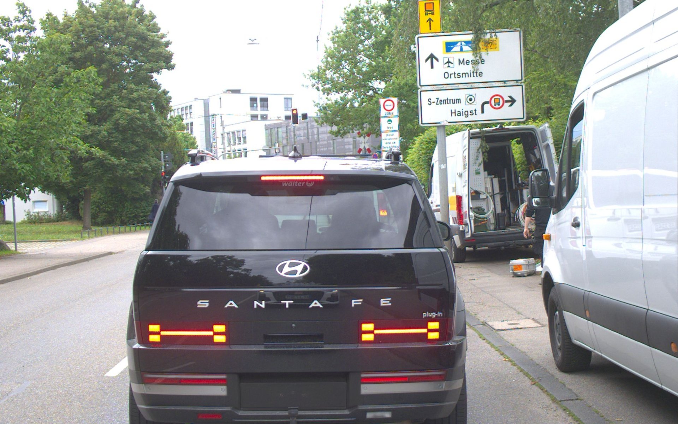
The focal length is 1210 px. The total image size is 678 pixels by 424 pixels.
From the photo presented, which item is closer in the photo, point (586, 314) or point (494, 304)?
point (586, 314)

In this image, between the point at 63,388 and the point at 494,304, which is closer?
the point at 63,388

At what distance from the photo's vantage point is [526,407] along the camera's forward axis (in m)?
8.56

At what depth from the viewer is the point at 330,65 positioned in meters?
61.9

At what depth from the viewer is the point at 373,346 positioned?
6.05m

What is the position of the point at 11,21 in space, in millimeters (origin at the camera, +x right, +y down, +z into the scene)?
(-9399, -5355, 34928)

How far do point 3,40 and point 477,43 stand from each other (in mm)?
17278

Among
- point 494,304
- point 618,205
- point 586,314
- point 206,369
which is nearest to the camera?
point 206,369

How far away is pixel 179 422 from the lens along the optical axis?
19.7ft

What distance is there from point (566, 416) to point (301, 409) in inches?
111

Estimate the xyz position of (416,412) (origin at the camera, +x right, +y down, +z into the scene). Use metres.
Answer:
(0.40, 1.01, 6.04)

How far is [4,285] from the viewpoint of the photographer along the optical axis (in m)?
24.7

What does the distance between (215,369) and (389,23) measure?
2289 inches

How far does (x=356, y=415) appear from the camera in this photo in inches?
236

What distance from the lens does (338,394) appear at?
600 cm

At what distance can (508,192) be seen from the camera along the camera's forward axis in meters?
23.9

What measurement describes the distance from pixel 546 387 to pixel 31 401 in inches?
153

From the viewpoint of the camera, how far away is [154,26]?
59.6 metres

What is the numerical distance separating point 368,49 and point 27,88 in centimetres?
2942

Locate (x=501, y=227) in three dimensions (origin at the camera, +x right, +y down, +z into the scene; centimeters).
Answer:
(320, 39, 2354)

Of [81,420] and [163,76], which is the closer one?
[81,420]

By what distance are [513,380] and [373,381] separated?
4085 mm

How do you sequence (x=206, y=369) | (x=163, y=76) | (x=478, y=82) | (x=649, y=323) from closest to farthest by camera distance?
(x=206, y=369)
(x=649, y=323)
(x=478, y=82)
(x=163, y=76)
